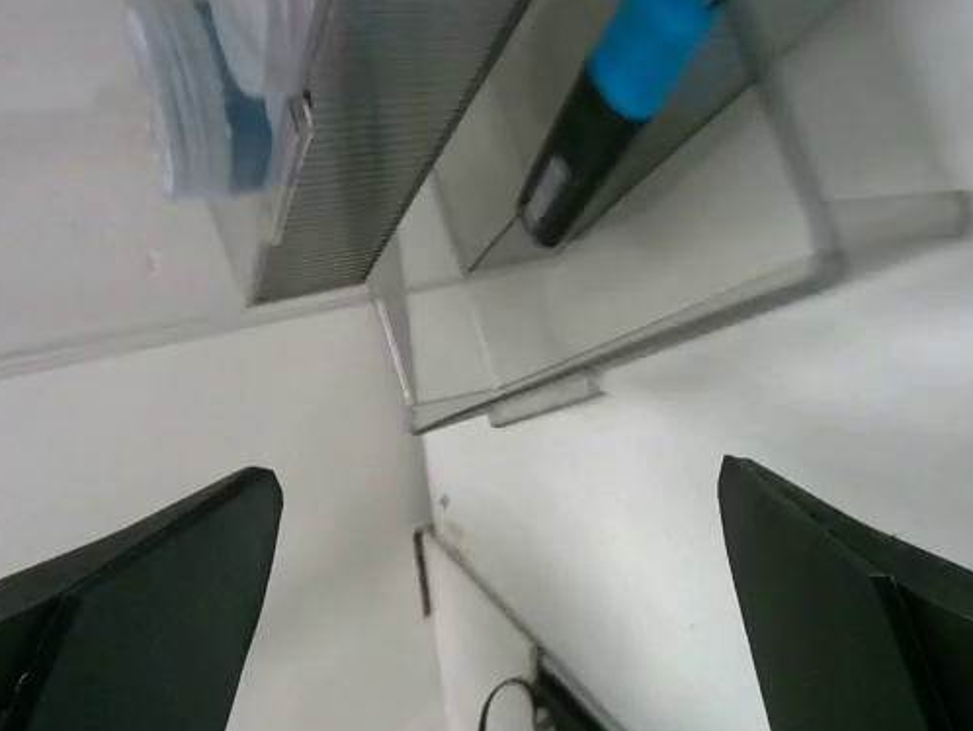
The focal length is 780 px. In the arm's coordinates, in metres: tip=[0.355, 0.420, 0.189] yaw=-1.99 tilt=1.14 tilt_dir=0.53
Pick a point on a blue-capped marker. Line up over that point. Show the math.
Blue-capped marker: at (606, 98)
Where the gripper would land: (969, 359)
Error right in the image ≈ -0.064 m
Error up in the image ≈ 0.071 m
Image right, in the arm's axes = (cos(yaw), sin(yaw)) = (cos(-1.99), sin(-1.99)) = (-0.407, -0.913)
Image up, in the arm's axes = (-sin(yaw), cos(yaw)) = (0.913, -0.407)
Move = error right × image right + error up × image up = -0.064 × (-0.407, -0.913) + 0.071 × (0.913, -0.407) = (0.091, 0.030) m
New position = tip + move = (0.355, 0.420) + (0.091, 0.030) = (0.446, 0.450) m
Distance to move = √(0.091² + 0.030²) = 0.096 m
Lined up already (within 0.02 m)? 0.096 ≥ 0.02, so no
